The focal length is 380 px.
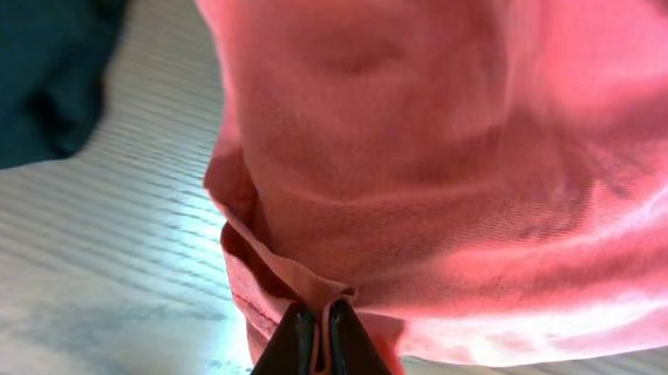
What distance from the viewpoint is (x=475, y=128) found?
0.551 feet

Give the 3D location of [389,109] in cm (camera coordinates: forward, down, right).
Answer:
(16.4, -3.3, 2.4)

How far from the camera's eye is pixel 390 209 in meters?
0.17

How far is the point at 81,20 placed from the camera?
0.467ft

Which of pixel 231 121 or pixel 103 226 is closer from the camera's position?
pixel 231 121

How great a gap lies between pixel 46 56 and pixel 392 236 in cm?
15.7

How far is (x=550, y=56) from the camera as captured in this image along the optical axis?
0.16 metres

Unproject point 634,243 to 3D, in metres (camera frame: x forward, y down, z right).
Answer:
(0.184, 0.026, 0.143)

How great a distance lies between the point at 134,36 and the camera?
0.16m

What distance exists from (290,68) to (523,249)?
0.13 meters

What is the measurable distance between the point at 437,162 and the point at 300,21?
0.271 ft

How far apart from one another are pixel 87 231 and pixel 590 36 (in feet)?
0.80

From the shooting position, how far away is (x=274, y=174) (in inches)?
6.30

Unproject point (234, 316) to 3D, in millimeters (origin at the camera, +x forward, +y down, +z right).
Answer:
(202, 69, -53)

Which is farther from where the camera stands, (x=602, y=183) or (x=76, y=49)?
(x=602, y=183)

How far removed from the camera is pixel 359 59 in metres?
0.16

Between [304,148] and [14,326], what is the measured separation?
0.18 meters

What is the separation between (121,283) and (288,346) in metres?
0.16

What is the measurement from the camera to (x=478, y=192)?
169 millimetres

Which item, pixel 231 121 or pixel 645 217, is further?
pixel 645 217

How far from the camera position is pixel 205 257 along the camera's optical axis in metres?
0.19
